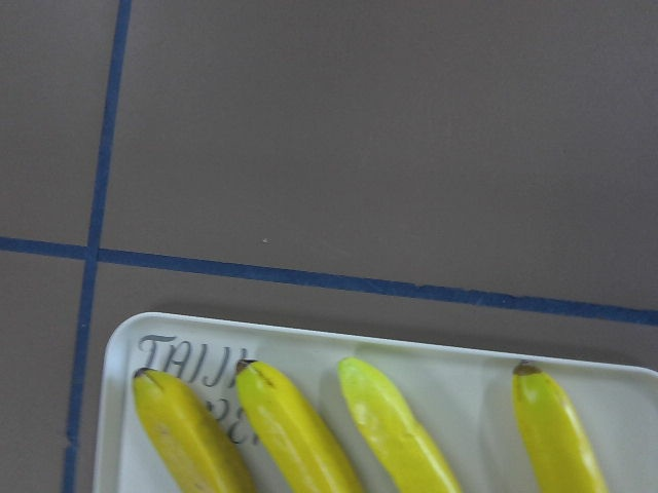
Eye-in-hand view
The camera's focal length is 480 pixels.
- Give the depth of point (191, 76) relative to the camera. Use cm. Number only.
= 35.1
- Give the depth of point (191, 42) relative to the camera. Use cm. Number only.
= 35.3
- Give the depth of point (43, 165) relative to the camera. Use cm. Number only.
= 36.0
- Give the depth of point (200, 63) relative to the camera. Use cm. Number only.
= 35.1
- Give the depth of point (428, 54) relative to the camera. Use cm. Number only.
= 33.3
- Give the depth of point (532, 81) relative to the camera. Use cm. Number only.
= 32.4
